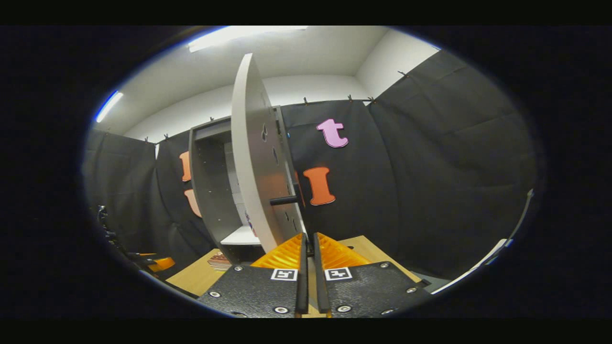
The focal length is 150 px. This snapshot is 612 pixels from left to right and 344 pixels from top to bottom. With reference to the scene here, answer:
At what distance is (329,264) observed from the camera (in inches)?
3.27

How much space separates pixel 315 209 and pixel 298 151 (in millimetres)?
384

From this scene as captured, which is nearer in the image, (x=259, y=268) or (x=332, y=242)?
(x=259, y=268)

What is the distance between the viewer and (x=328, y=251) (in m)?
0.103

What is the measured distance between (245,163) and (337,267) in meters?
0.118

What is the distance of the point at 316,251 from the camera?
4.03 inches

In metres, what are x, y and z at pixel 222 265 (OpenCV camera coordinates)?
(-0.342, 0.382, 0.406)

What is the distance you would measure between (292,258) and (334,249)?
0.116 feet

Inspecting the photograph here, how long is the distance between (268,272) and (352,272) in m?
0.050

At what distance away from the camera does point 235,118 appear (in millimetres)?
112

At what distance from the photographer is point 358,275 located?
0.060 metres

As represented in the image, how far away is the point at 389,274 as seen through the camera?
0.177 feet

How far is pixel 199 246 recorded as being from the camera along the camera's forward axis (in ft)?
2.277

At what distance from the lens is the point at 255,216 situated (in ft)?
0.396

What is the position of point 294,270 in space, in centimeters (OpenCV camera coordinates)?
(-0.7, 6.0, 7.2)

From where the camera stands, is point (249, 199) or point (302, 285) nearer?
point (302, 285)

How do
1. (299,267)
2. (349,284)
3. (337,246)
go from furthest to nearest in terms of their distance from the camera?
(337,246)
(299,267)
(349,284)

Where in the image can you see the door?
(260, 177)
